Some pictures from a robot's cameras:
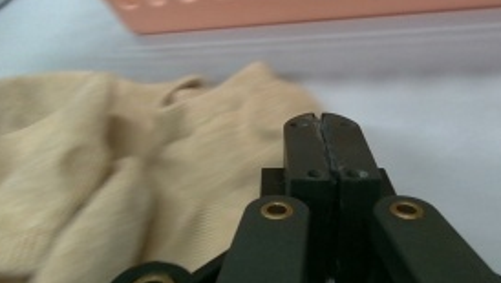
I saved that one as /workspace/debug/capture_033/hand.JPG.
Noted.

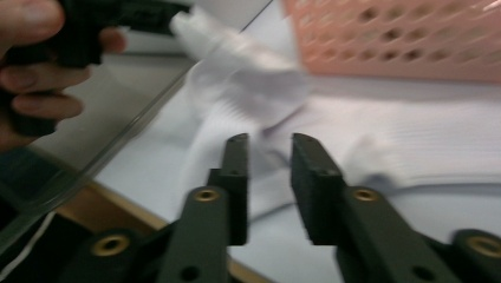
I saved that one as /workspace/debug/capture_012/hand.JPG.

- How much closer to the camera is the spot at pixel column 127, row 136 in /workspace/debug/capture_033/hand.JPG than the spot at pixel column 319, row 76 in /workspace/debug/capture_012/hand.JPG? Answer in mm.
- 111 millimetres.
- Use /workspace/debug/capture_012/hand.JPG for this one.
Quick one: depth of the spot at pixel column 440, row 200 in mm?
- ~133 millimetres.
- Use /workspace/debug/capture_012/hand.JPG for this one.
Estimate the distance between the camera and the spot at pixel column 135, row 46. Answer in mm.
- ~375 millimetres.
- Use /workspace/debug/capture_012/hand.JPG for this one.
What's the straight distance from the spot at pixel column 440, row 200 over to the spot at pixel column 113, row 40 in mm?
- ~242 millimetres.
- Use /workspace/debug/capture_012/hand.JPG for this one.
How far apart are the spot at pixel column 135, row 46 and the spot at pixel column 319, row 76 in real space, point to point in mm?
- ~284 millimetres.
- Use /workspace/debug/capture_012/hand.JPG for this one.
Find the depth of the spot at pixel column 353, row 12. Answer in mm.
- ~176 millimetres.
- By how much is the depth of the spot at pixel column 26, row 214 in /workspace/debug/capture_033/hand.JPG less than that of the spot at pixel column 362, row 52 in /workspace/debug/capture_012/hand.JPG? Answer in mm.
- 99 millimetres.
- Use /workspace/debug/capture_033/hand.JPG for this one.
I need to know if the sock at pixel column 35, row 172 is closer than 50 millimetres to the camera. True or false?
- False.
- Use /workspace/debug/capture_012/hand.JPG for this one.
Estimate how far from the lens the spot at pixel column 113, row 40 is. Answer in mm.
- ~197 millimetres.
